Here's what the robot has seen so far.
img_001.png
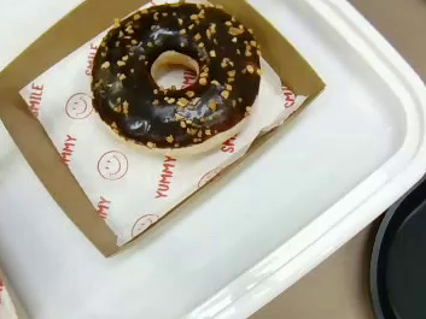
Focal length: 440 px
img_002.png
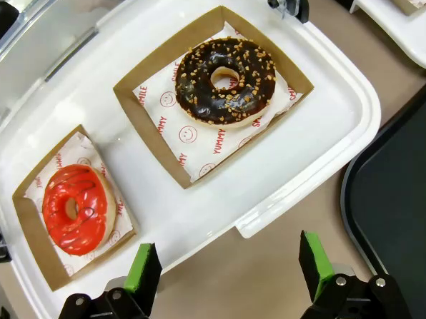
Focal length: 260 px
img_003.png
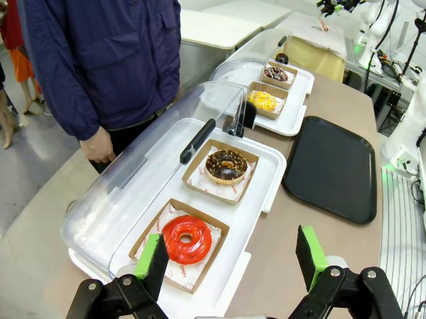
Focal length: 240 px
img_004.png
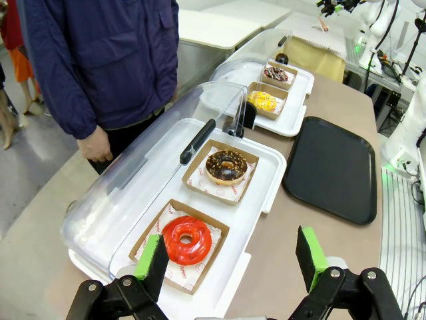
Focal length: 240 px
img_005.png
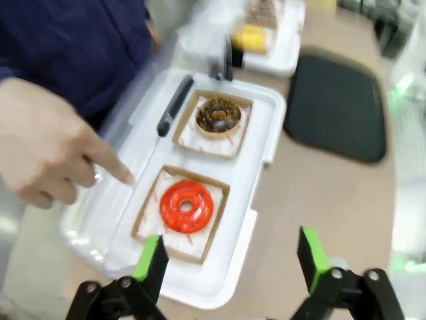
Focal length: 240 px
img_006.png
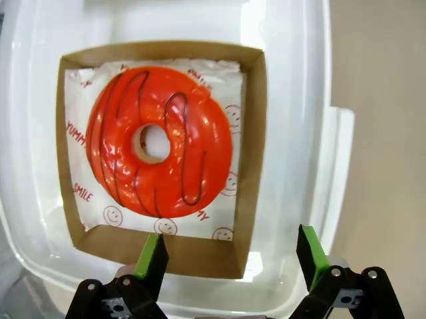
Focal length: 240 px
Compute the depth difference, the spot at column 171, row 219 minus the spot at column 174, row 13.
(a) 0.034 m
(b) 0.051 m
a
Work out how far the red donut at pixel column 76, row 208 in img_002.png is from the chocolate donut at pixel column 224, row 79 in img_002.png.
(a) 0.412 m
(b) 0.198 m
b
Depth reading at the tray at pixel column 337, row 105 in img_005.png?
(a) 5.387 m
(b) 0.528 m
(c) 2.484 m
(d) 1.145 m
b
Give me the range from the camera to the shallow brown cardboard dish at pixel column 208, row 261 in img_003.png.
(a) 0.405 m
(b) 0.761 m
a
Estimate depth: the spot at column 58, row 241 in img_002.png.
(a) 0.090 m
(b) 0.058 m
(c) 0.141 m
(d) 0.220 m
d
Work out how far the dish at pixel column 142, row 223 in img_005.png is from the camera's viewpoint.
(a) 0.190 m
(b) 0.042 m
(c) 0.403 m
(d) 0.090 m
c
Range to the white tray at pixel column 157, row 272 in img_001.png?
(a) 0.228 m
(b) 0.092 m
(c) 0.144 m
a
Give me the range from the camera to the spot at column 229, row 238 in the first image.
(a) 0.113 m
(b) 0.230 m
b
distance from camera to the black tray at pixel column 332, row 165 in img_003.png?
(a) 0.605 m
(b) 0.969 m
a
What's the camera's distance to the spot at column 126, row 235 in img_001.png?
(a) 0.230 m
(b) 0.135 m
a
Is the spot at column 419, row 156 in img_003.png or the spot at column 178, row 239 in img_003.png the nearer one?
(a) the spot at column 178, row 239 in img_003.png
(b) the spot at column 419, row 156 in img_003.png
a
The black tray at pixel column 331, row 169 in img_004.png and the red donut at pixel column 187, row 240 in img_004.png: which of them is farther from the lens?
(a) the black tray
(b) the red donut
a
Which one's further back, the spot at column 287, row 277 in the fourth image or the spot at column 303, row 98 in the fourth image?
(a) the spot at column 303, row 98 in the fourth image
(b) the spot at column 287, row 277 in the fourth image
a
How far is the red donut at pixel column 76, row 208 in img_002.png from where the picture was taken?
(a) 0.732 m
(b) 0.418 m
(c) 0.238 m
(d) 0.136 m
c
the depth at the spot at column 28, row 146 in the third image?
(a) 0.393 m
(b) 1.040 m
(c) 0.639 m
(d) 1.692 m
d
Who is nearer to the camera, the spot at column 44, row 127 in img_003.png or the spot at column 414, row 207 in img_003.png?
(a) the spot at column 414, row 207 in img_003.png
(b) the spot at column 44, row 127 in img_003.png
a
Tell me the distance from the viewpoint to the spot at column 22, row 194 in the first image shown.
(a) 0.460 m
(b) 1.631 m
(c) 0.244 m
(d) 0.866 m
c
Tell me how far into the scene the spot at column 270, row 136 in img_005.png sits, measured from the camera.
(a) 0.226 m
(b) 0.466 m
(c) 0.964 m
b
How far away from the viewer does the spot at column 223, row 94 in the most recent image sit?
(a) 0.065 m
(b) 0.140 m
b
